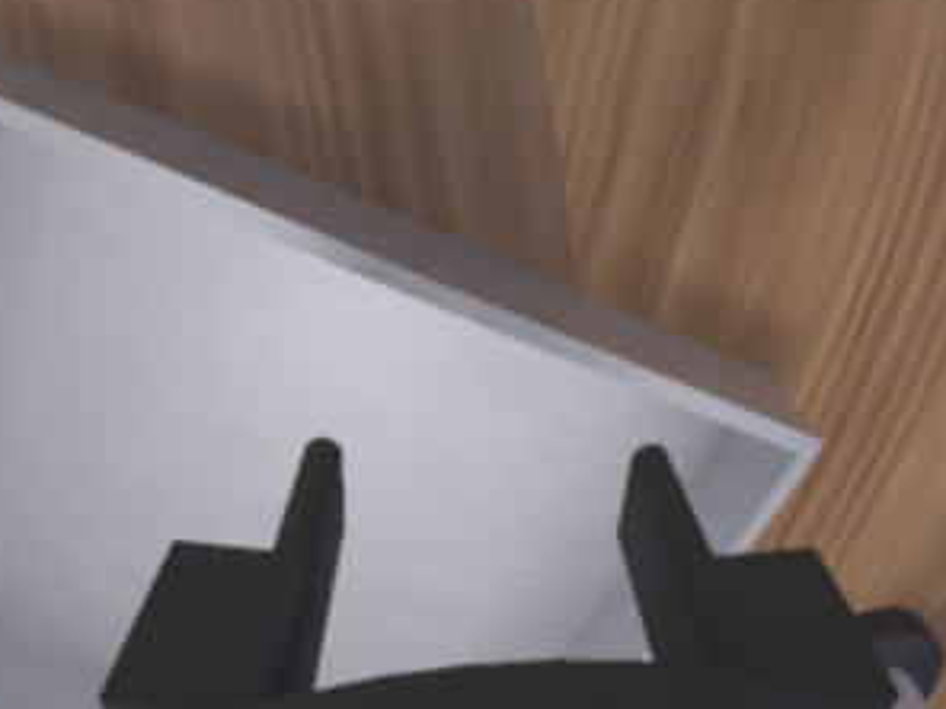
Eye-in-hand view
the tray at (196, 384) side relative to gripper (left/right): left
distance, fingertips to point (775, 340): 13 cm
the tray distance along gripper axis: 8 cm
